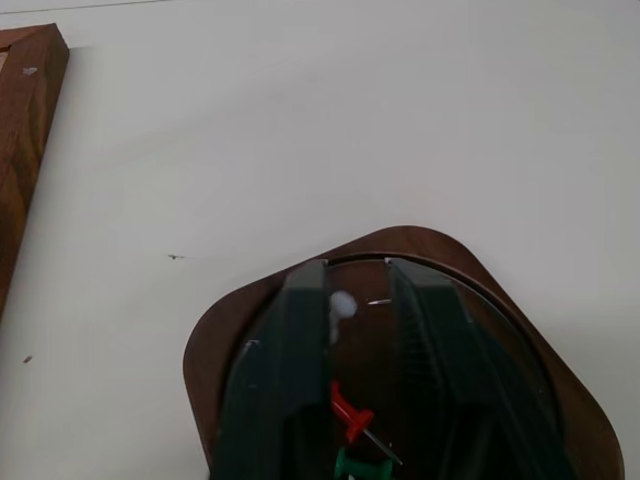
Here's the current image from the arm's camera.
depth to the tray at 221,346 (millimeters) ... 118
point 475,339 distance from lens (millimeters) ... 69
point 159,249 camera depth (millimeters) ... 153
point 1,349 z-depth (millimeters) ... 131
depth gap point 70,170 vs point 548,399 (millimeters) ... 61
